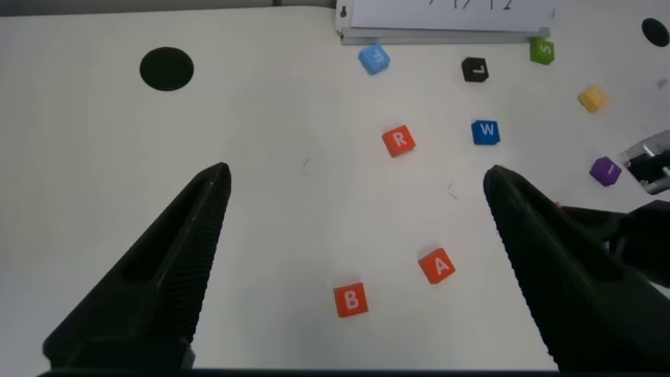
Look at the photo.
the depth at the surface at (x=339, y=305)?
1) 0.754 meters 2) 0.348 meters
2
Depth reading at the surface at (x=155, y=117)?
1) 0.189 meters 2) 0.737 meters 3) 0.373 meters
3
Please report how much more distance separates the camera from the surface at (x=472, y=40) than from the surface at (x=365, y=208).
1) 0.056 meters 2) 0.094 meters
2
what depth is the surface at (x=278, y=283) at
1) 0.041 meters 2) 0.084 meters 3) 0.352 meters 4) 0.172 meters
3
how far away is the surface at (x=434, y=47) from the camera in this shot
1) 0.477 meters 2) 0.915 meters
1
